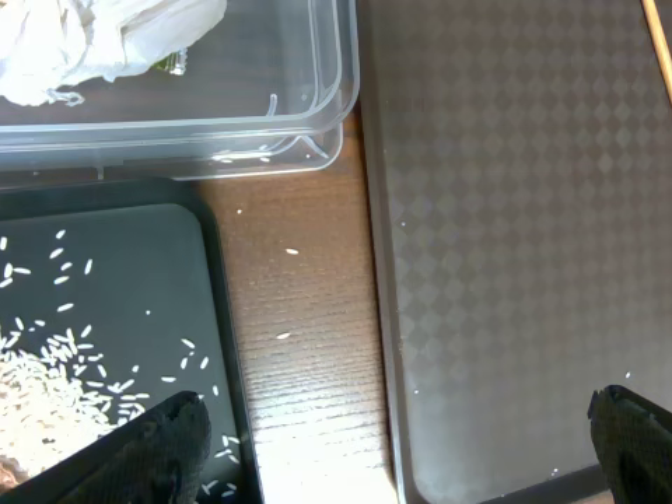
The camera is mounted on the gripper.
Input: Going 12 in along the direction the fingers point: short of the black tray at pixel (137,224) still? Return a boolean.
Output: False
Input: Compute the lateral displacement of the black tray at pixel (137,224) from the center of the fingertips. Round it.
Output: From here, 5 in left.
